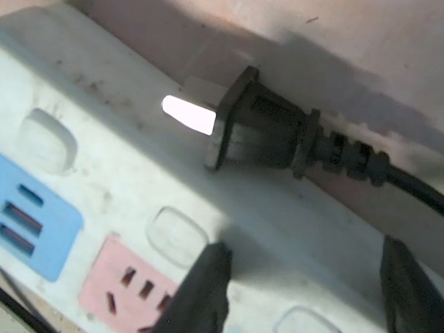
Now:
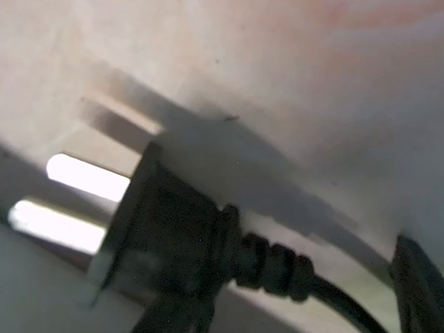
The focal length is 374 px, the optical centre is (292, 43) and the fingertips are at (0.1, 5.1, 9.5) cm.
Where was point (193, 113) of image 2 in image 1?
[281, 21]
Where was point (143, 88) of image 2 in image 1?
[243, 8]
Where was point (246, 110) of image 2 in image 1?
[322, 11]
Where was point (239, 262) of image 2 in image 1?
[321, 150]
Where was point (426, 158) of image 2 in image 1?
out of view
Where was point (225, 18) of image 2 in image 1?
out of view
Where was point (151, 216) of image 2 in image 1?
[251, 108]
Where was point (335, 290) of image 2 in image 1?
[411, 179]
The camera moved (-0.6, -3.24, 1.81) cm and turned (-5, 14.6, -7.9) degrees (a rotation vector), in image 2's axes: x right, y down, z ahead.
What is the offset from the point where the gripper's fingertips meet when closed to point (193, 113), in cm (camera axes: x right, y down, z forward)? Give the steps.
Same point in image 1: (281, 21)
Lens distortion: small
Without the rotation = (281, 21) rotated by (5, -14.6, 7.9) degrees = (188, -22)
Parallax in y = -22 − 113 = -135 px
Pixels from centre = -22 − 43 = -65 px
Depth = (focal length × move down − pixels from centre × move ahead) / parallax = (374 × (-3.24) − (-65) × 1.81) / (-135) = (-1211.76 − (-117.65)) / (-135) = -1094.11 / (-135) = 8.1 cm
Right of the camera = (x − centre x) × depth / focal length = (193 − 292) × 8.1 / 374 = -2.1 cm
Down from the camera = (y − centre y) × depth / focal length = (113 − 43) × 8.1 / 374 = 1.5 cm
From the fingertips = (right, down, depth) − fingertips = (-2.1, 1.5, 8.1) − (0.1, 5.1, 9.5) = (-2.2, -3.6, -1.4) cm
Is that point where the fingertips would close? no
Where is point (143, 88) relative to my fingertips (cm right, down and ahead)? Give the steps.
Same point in image 1: (243, 8)
Lens distortion: small
Without the rotation = (243, 8) rotated by (5, -14.6, 7.9) degrees = (148, -43)
Parallax in y = -43 − 88 = -131 px
Pixels from centre = -43 − 43 = -86 px
Depth = (focal length × move down − pixels from centre × move ahead) / parallax = (374 × (-3.24) − (-86) × 1.81) / (-131) = (-1211.76 − (-155.66)) / (-131) = -1056.1 / (-131) = 8.1 cm
Right of the camera = (x − centre x) × depth / focal length = (143 − 292) × 8.1 / 374 = -3.2 cm
Down from the camera = (y − centre y) × depth / focal length = (88 − 43) × 8.1 / 374 = 1.0 cm
From the fingertips = (right, down, depth) − fingertips = (-3.2, 1.0, 8.1) − (0.1, 5.1, 9.5) = (-3.3, -4.1, -1.4) cm
Is that point where the fingertips would close? no
